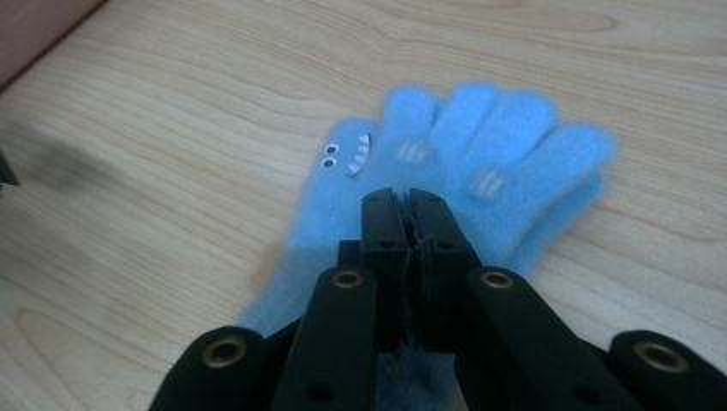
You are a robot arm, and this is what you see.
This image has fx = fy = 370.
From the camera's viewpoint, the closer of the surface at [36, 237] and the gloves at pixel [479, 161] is the gloves at pixel [479, 161].
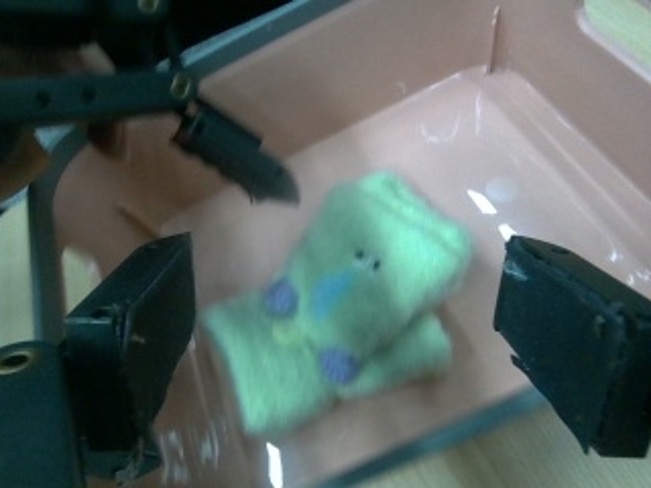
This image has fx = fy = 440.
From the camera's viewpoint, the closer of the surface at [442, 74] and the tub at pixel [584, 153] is the tub at pixel [584, 153].
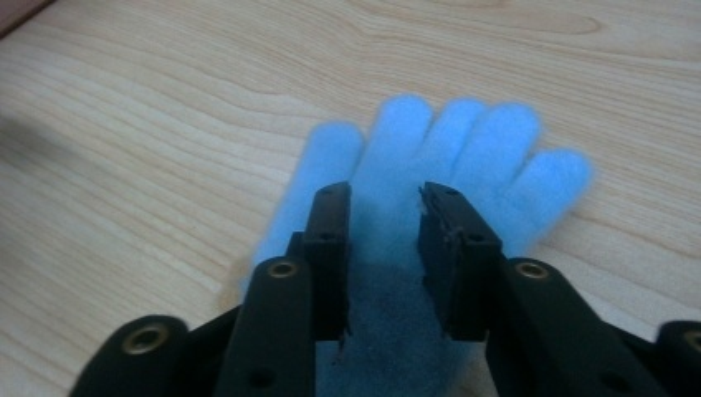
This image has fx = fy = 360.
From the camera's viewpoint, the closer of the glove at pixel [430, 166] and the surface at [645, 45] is the glove at pixel [430, 166].
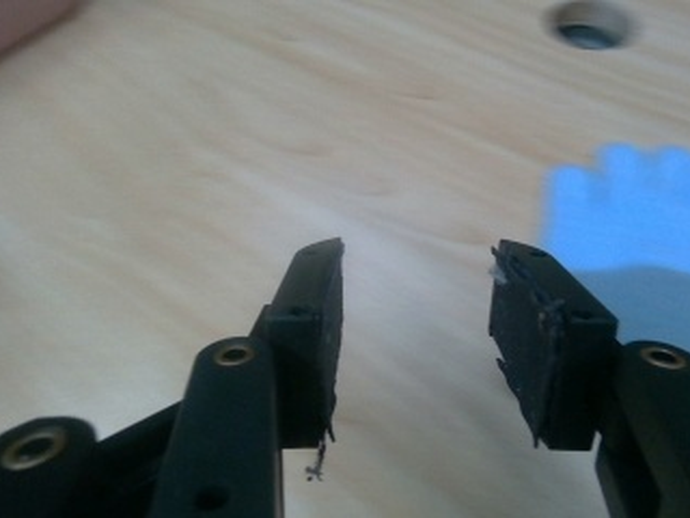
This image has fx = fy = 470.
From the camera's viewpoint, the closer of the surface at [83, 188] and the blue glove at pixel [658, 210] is the blue glove at pixel [658, 210].
